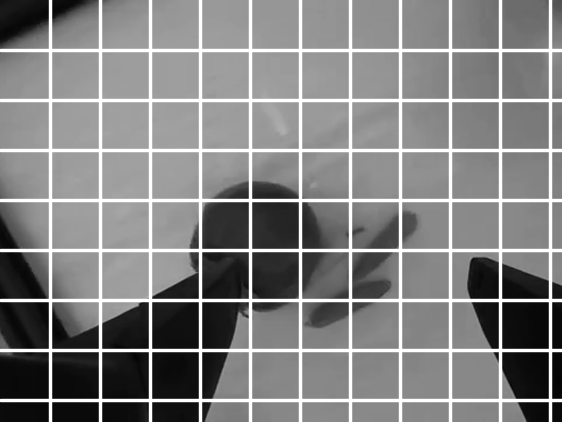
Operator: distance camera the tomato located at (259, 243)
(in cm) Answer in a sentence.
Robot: It's 17.5 cm away.
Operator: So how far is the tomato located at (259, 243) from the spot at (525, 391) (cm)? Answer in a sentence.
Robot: The distance is about 11.9 cm.
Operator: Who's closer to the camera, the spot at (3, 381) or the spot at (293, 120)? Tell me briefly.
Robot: The spot at (3, 381), I think.
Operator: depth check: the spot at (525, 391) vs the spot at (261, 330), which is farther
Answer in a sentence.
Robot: The spot at (261, 330) sits farther back.
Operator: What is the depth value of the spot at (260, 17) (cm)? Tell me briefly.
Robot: Maybe 24.0 cm.
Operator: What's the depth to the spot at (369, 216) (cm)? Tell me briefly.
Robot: 23.6 cm from the camera.
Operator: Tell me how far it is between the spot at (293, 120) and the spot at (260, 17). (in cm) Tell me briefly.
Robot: Straight line: 6.8 cm.
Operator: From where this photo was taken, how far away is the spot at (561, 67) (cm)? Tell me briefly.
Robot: Close to 23.0 cm.
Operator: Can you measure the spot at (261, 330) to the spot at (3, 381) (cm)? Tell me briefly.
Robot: Somewhere around 20.7 cm.
